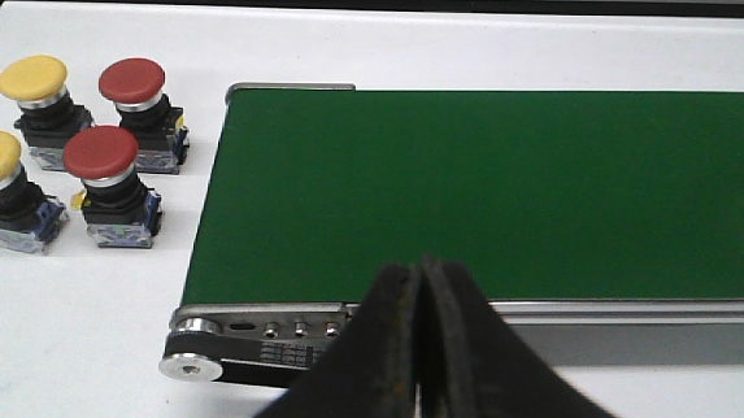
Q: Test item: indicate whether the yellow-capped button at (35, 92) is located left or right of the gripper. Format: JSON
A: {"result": "left"}
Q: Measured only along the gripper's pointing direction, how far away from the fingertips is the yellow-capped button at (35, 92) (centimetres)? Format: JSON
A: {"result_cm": 27.7}
